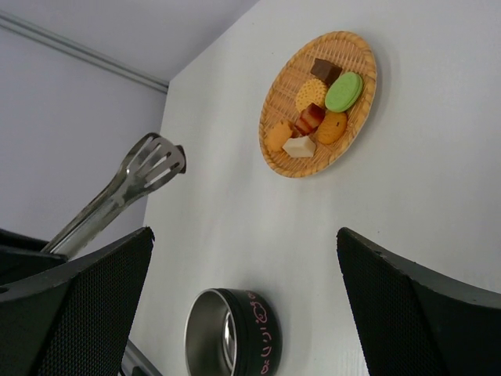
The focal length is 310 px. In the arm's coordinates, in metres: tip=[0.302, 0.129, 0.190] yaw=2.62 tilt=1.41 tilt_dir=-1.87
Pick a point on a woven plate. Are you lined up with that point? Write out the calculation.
Woven plate: at (341, 47)
Spot straight below the gripper: (418, 270)
Offset right in the picture ≈ -0.018 m
Offset up in the picture ≈ 0.252 m
Picture right, in the arm's axes = (cos(yaw), sin(yaw)) = (cos(2.62), sin(2.62)) = (-0.867, 0.498)
Picture up, in the arm's axes = (-sin(yaw), cos(yaw)) = (-0.498, -0.867)
Move = offset right · picture right + offset up · picture up = -0.018 · (-0.867, 0.498) + 0.252 · (-0.498, -0.867) = (-0.110, -0.227) m
Target = tip + move = (0.302, 0.129) + (-0.110, -0.227) = (0.192, -0.098) m
Length of the move = √((-0.110)² + (-0.227)²) = 0.252 m
Lined up (within 0.02 m)? 0.252 ≥ 0.02, so no
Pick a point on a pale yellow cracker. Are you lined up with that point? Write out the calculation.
Pale yellow cracker: at (311, 92)
Spot straight below the gripper: (418, 270)
Offset right in the picture ≈ -0.066 m
Offset up in the picture ≈ 0.218 m
Picture right, in the arm's axes = (cos(yaw), sin(yaw)) = (cos(2.62), sin(2.62)) = (-0.867, 0.498)
Picture up, in the arm's axes = (-sin(yaw), cos(yaw)) = (-0.498, -0.867)
Move = offset right · picture right + offset up · picture up = -0.066 · (-0.867, 0.498) + 0.218 · (-0.498, -0.867) = (-0.051, -0.222) m
Target = tip + move = (0.302, 0.129) + (-0.051, -0.222) = (0.251, -0.093) m
Length of the move = √((-0.051)² + (-0.222)²) = 0.228 m
Lined up (within 0.02 m)? 0.228 ≥ 0.02, so no
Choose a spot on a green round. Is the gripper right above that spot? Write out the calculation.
Green round: at (345, 90)
Spot straight below the gripper: (418, 270)
Offset right in the picture ≈ -0.019 m
Offset up in the picture ≈ 0.186 m
Picture right, in the arm's axes = (cos(yaw), sin(yaw)) = (cos(2.62), sin(2.62)) = (-0.867, 0.498)
Picture up, in the arm's axes = (-sin(yaw), cos(yaw)) = (-0.498, -0.867)
Move = offset right · picture right + offset up · picture up = -0.019 · (-0.867, 0.498) + 0.186 · (-0.498, -0.867) = (-0.076, -0.171) m
Target = tip + move = (0.302, 0.129) + (-0.076, -0.171) = (0.226, -0.042) m
Length of the move = √((-0.076)² + (-0.171)²) = 0.187 m
Lined up (within 0.02 m)? 0.187 ≥ 0.02, so no
